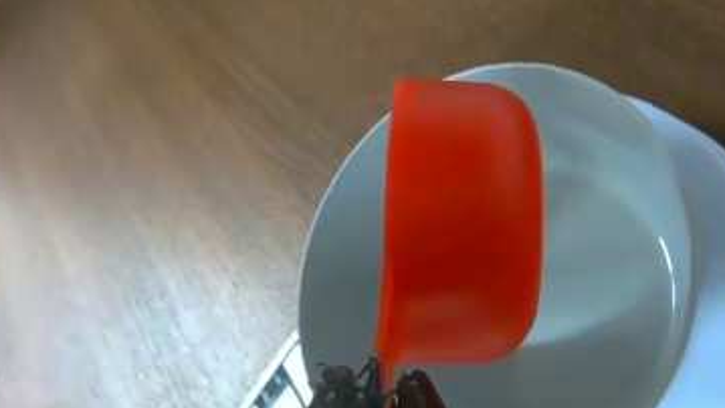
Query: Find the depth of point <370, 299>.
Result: 22.1 centimeters
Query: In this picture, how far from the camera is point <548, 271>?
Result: 20.7 centimeters
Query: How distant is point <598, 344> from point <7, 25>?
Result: 79.1 centimeters
